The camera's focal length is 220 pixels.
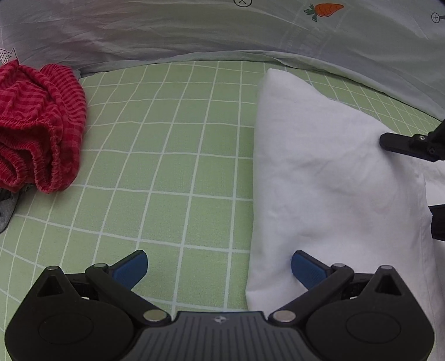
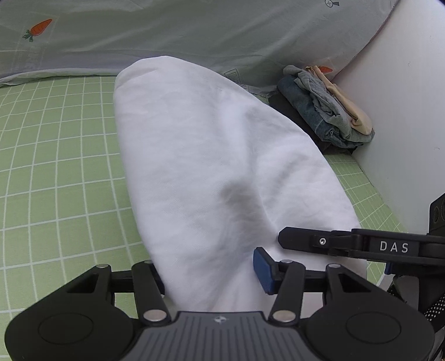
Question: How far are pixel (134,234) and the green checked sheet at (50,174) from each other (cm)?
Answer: Around 14.2cm.

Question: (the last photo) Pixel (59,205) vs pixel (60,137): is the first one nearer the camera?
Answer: Yes.

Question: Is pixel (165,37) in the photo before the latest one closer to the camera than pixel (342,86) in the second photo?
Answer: Yes.

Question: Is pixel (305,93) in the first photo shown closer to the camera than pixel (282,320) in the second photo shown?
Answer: No.

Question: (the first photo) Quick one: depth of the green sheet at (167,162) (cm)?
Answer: Around 21.0cm.

